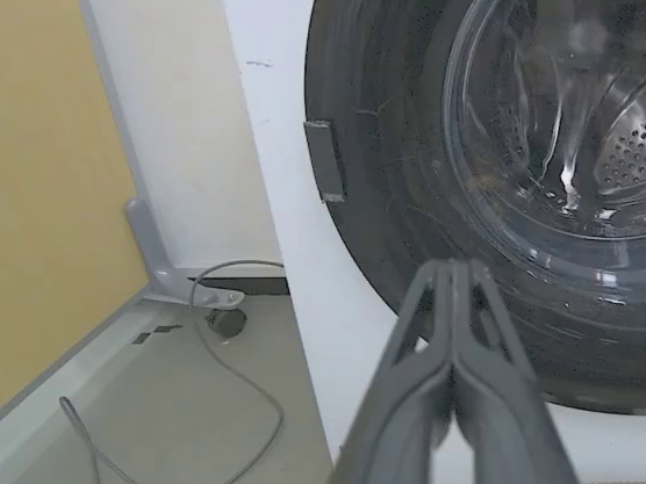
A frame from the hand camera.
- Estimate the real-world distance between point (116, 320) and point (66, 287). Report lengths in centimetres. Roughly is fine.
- about 16 centimetres
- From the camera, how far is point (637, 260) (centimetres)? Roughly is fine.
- about 45 centimetres
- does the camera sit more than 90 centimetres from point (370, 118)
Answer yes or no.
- no
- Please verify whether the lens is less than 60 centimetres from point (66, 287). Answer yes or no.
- no
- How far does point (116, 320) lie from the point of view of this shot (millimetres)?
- about 1203 millimetres
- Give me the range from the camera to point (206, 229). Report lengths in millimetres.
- about 1223 millimetres
